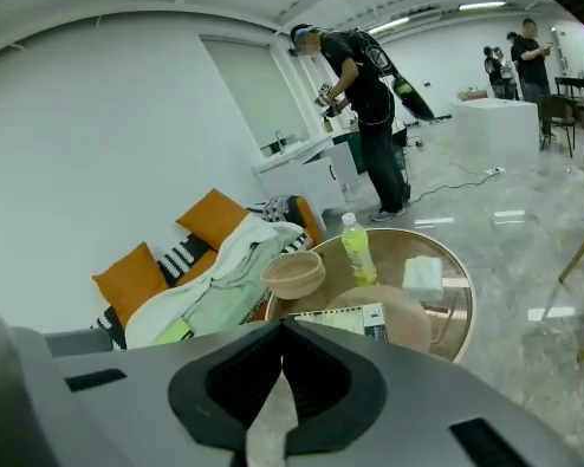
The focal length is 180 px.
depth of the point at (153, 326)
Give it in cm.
The depth is 68.2 cm.
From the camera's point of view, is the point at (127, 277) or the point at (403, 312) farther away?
That's the point at (127, 277).
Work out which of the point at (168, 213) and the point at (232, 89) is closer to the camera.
Going with the point at (168, 213).
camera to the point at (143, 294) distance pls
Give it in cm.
73.2 cm from the camera.
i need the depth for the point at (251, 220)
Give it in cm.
121.8 cm or so.
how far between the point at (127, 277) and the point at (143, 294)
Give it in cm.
They're about 13.8 cm apart.
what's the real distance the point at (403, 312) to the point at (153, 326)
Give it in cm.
Best guess: 103.8 cm.
